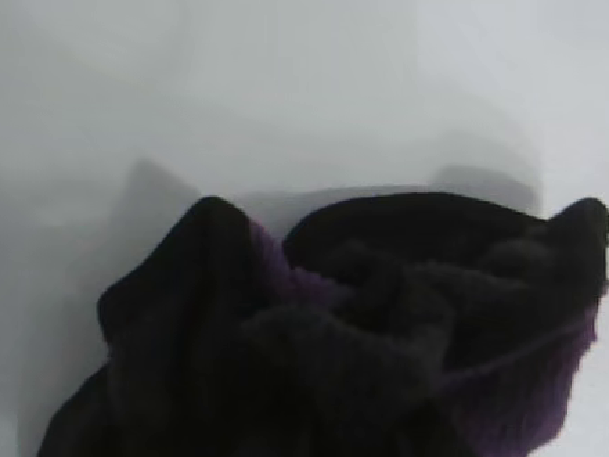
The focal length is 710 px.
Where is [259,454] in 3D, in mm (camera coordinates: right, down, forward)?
(-6, 28, 88)

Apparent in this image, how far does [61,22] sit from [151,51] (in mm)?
21

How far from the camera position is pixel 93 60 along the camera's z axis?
17.0 cm

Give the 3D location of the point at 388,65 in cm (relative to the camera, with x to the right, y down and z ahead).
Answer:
(2.1, -4.1, 17.9)

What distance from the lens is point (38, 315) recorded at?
16.4 centimetres

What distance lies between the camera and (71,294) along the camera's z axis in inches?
6.52

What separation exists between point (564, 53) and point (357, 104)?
5.8 centimetres

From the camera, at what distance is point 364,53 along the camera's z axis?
0.587 ft

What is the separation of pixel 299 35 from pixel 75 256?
0.08 meters

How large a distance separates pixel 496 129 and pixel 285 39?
59 millimetres

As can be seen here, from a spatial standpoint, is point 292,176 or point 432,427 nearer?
point 432,427

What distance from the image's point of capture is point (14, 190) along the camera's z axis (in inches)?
6.52

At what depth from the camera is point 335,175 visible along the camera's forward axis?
0.18 m

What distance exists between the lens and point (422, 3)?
0.596ft

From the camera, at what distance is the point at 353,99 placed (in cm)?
17.8

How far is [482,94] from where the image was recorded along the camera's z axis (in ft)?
0.60

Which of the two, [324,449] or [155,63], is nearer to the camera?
[324,449]

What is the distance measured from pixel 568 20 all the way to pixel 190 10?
0.323 ft

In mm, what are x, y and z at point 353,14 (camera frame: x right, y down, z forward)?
(12, -54, 179)

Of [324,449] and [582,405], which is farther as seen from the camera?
[582,405]
